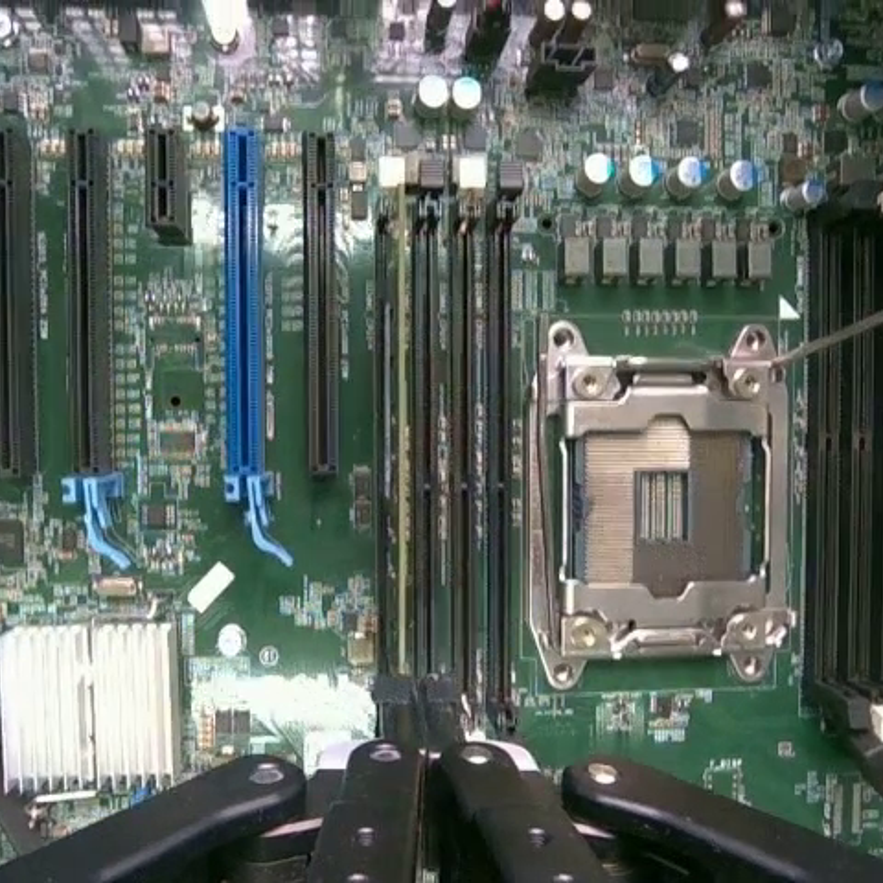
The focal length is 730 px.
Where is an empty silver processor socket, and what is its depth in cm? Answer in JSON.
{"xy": [659, 497], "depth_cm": 20.4}
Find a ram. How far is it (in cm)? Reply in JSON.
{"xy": [401, 460], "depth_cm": 20.0}
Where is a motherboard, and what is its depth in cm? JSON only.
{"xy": [179, 422], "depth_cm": 19.8}
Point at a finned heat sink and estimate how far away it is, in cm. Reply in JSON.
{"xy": [87, 699], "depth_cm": 18.9}
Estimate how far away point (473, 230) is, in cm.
19.7
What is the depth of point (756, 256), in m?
0.201
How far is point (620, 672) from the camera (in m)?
0.207
